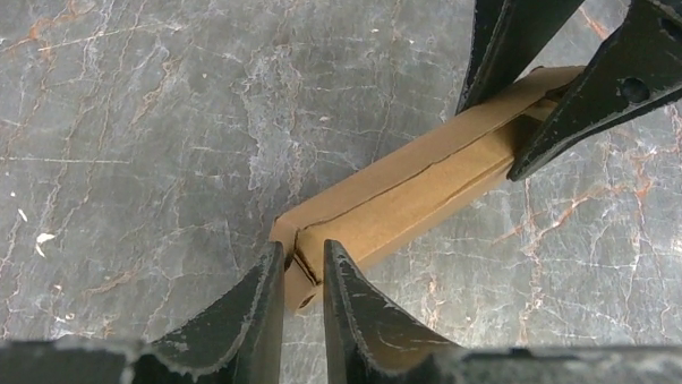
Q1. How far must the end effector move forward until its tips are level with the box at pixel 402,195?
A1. 2.6 cm

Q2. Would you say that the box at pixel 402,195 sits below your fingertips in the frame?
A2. no

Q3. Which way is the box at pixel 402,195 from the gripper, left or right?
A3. right

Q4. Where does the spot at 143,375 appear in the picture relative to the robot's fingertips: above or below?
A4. below

